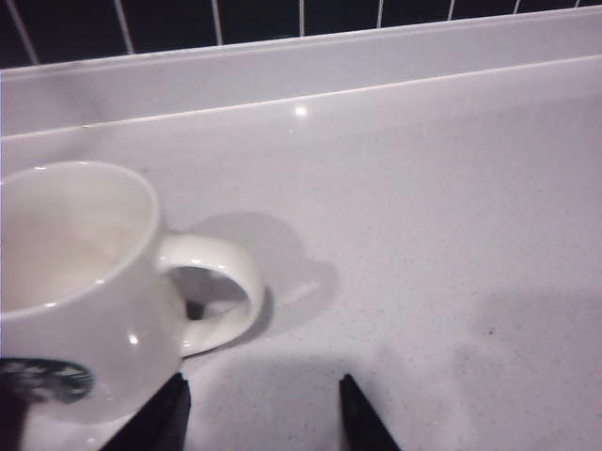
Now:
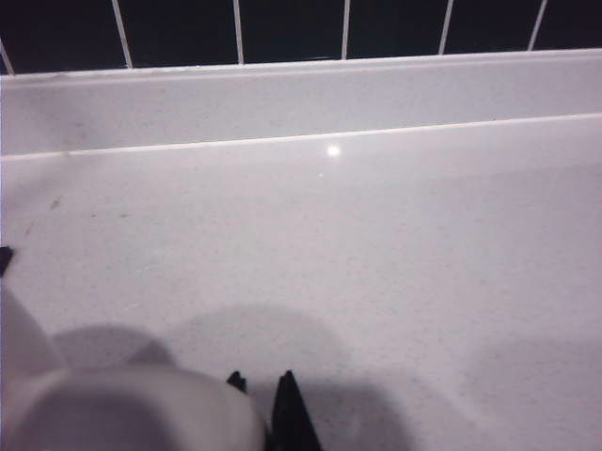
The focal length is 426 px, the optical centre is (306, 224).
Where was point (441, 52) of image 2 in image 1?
[379, 26]
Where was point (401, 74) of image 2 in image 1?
[348, 46]
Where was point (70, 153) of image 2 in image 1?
[86, 126]
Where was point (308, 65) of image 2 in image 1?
[273, 42]
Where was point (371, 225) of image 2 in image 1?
[330, 165]
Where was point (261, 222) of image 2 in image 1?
[249, 168]
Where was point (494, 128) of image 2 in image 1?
[426, 85]
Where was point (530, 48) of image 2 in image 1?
[450, 18]
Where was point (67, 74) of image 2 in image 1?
[81, 62]
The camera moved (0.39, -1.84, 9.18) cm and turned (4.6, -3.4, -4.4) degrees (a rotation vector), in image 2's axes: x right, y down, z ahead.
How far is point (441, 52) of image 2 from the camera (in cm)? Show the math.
In image 1: (379, 26)
Lens distortion: small
Corrected for the turn = (379, 26) rotated by (-4.6, 3.4, 4.4) degrees = (416, 71)
Disparity in x = 416 - 441 = -25 px
Pixels from centre = 416 - 306 = 110 px
Depth = (focal length * move right - pixels from centre * move ahead) / disparity = (426 * 0.39 - 110 * 9.18) / (-25) = (166.14 - 1009.8) / (-25) = -843.66 / (-25) = 33.7 cm
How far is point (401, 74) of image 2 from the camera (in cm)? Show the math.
In image 1: (348, 46)
Lens distortion: small
Corrected for the turn = (348, 46) rotated by (-4.6, 3.4, 4.4) degrees = (384, 88)
Disparity in x = 384 - 401 = -17 px
Pixels from centre = 384 - 306 = 78 px
Depth = (focal length * move right - pixels from centre * move ahead) / disparity = (426 * 0.39 - 78 * 9.18) / (-17) = (166.14 - 716.04) / (-17) = -549.9 / (-17) = 32.3 cm
